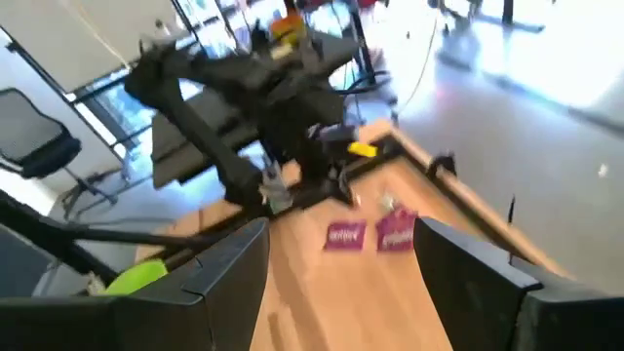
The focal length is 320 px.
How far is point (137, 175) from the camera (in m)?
3.016
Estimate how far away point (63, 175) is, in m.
2.946
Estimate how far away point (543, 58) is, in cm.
231.6
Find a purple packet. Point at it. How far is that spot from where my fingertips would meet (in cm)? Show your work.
Where the fingertips would meet: pixel (348, 229), depth ≈ 10.9 cm
Purple packet: pixel (345, 232), depth ≈ 65.1 cm
Ahead = object depth - fingertip depth = 65.1 - 10.9 = 54.2 cm
Right of the fingertips ≈ 4.6 cm
Down from the fingertips ≈ 9.9 cm
Straight-line distance = √(ahead² + right² + down²) = √(54.2² + 4.6² + 9.9²) = 55.3 cm
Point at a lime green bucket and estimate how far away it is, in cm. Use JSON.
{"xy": [148, 271], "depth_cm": 60.1}
